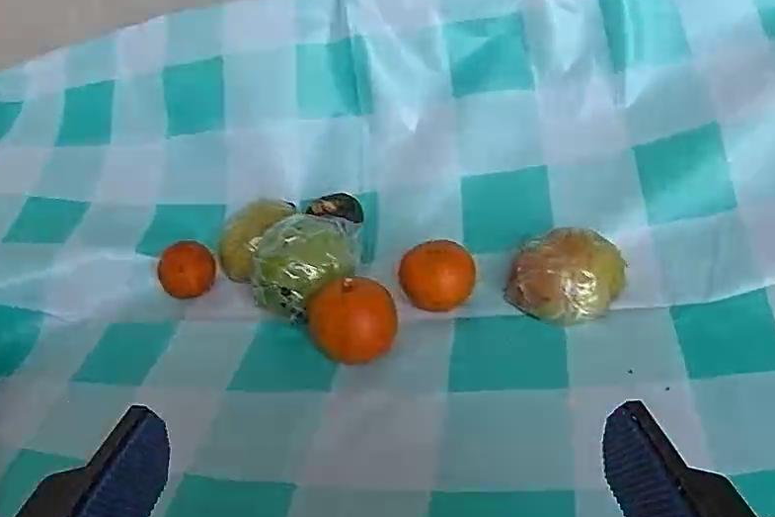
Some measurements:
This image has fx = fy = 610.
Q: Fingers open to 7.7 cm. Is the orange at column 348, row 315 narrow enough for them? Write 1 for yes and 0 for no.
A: 1
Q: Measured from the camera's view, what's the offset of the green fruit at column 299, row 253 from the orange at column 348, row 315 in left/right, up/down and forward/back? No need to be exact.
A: 3 cm left, 3 cm up and 3 cm forward.
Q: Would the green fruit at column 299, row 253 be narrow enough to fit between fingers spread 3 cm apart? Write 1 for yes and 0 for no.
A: 0
